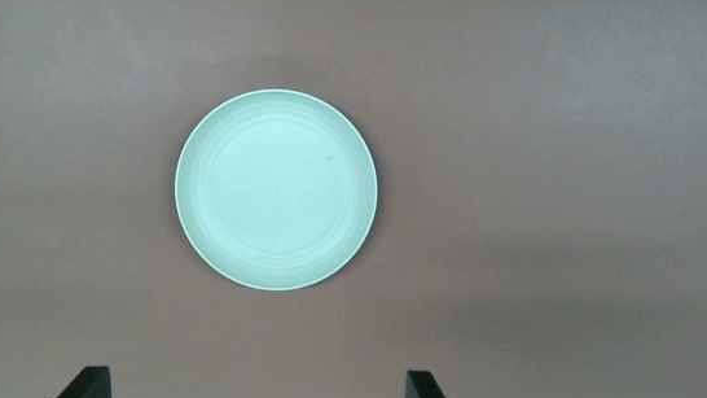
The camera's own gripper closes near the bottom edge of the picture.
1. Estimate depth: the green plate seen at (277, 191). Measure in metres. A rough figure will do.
0.58 m
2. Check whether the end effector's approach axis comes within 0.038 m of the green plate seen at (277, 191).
yes
